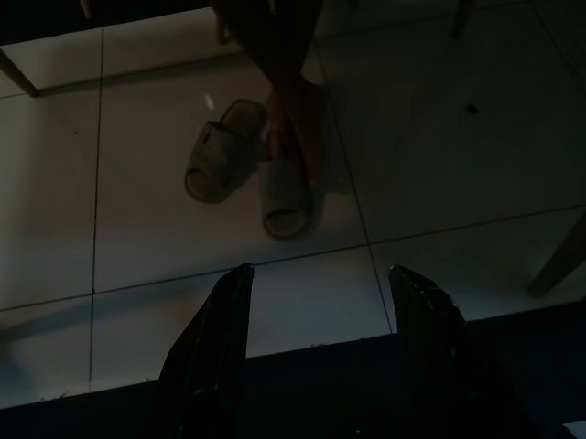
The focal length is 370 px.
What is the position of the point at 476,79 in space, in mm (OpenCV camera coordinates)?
(434, -336, 893)

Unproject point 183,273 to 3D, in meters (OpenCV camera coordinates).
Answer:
(-0.220, 0.106, 0.730)

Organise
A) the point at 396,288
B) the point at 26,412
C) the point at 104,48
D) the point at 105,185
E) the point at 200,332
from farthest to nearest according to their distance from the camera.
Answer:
the point at 104,48
the point at 105,185
the point at 26,412
the point at 396,288
the point at 200,332

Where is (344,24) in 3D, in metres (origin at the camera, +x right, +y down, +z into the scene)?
(0.127, -0.510, 0.973)

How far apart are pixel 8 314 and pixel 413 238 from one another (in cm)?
79.9

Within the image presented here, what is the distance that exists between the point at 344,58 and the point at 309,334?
664 mm

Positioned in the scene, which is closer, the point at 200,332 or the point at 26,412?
the point at 200,332

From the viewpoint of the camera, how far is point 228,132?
2.573 feet

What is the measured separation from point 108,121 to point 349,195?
23.20 inches

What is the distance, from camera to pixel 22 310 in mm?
711

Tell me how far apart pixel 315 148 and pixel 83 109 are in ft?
1.894

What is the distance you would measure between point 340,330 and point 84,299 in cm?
49.2

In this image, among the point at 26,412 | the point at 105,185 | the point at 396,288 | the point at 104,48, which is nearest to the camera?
the point at 396,288

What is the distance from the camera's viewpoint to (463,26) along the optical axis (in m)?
0.928

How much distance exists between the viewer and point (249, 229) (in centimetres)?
76.1

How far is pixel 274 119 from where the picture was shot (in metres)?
0.775

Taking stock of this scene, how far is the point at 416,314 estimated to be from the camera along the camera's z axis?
0.095 m

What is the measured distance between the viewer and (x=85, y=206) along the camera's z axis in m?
0.795

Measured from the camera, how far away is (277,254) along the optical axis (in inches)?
29.12

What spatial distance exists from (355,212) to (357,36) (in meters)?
0.493

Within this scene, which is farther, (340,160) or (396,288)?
(340,160)

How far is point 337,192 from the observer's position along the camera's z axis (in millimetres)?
791

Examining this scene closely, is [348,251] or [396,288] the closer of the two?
[396,288]
